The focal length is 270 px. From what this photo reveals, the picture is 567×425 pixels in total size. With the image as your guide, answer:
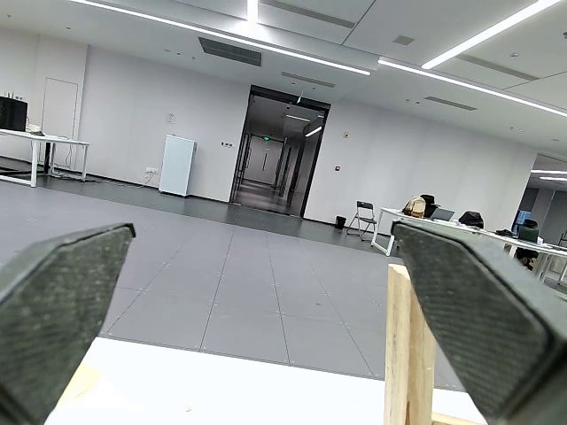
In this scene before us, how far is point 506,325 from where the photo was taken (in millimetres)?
61

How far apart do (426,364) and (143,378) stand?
0.33 metres

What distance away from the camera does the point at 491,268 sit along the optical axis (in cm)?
6.3

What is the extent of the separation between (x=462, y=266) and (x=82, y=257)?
10.3 cm

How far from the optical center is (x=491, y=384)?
0.216 ft

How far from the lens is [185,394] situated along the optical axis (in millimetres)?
332

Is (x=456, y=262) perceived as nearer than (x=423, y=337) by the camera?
Yes

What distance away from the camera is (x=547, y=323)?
5.4 centimetres

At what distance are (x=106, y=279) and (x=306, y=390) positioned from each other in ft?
1.25

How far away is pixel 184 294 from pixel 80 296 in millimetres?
1836

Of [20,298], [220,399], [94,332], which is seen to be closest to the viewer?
[20,298]

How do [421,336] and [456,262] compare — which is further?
[421,336]

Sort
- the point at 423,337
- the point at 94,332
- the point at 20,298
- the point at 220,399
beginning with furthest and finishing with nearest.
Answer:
the point at 220,399 → the point at 423,337 → the point at 94,332 → the point at 20,298

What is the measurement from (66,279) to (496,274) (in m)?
0.11

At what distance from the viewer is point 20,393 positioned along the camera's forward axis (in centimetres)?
6.3

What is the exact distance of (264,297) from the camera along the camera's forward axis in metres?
1.97

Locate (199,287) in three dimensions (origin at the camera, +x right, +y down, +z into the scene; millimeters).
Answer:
(-566, 462, 1901)

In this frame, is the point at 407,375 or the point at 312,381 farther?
the point at 312,381

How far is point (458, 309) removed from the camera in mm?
72

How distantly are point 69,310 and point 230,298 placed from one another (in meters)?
1.86

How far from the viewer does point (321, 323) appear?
179.3 centimetres

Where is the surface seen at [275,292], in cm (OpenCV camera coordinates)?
(-3.6, 55.0, 209.0)

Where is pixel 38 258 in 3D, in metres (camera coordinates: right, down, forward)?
(-0.060, 0.009, 0.066)
